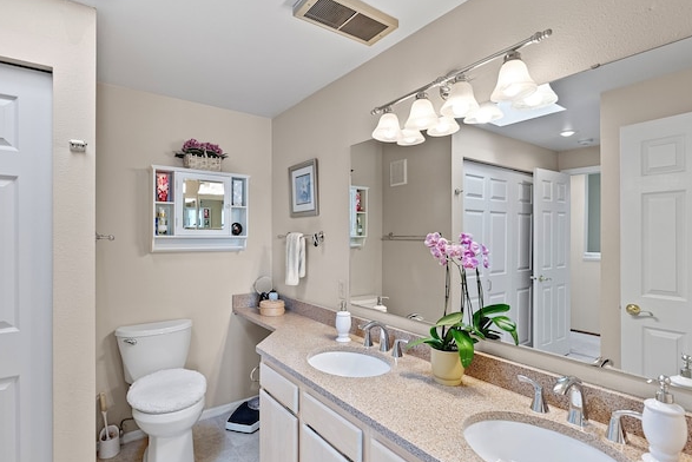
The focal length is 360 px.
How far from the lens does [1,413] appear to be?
1.46m

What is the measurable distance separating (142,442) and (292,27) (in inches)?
108

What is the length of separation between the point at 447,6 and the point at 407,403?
1.63 m

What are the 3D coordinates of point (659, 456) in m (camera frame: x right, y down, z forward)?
(0.77, 0.55, 0.87)

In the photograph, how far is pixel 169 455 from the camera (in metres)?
1.93

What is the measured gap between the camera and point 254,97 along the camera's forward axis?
259cm

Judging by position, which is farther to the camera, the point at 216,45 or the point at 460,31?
the point at 216,45

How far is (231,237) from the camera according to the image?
275 centimetres

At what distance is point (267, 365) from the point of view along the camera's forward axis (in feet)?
5.82

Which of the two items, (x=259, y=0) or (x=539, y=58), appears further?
(x=259, y=0)

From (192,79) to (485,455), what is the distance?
98.3 inches

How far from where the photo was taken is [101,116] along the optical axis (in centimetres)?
233

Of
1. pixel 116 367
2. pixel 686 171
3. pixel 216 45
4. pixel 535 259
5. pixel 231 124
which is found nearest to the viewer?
pixel 686 171

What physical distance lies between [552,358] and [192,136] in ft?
8.64

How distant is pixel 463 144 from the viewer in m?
1.62

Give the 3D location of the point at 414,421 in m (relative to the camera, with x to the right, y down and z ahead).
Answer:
(0.21, 0.58, 1.07)

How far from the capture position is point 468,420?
3.55 feet

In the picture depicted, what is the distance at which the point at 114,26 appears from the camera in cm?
173

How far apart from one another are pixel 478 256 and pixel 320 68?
1473mm

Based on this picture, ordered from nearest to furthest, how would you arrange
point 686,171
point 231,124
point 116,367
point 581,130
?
1. point 686,171
2. point 581,130
3. point 116,367
4. point 231,124

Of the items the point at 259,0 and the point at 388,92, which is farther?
the point at 388,92

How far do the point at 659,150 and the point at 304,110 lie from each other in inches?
82.3

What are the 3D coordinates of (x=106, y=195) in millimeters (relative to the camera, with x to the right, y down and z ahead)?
(-1586, -237, 2341)
